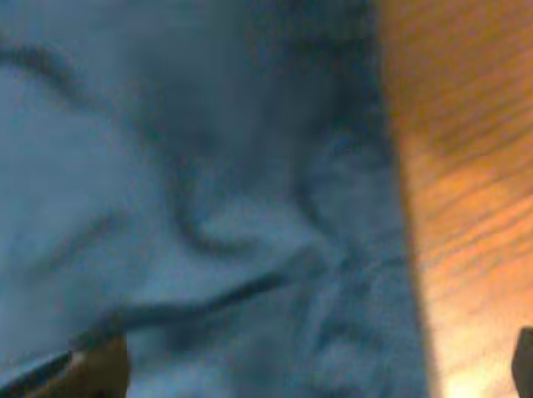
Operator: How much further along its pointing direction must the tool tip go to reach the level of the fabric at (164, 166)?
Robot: Around 0.087 meters forward.
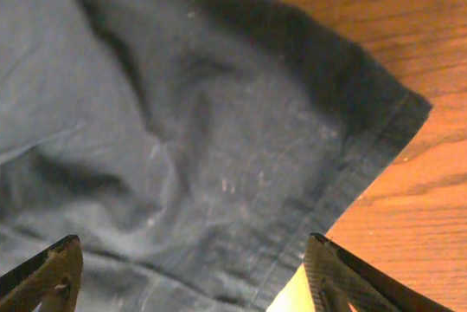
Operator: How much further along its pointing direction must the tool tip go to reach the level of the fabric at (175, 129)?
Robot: Around 0.083 meters forward.
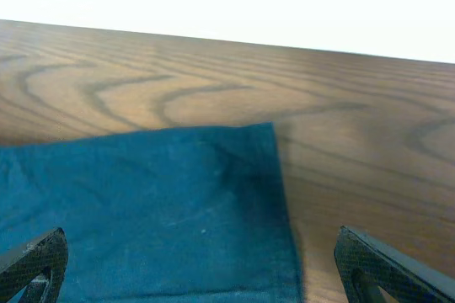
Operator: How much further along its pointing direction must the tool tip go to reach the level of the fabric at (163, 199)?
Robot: Around 0.137 meters forward.
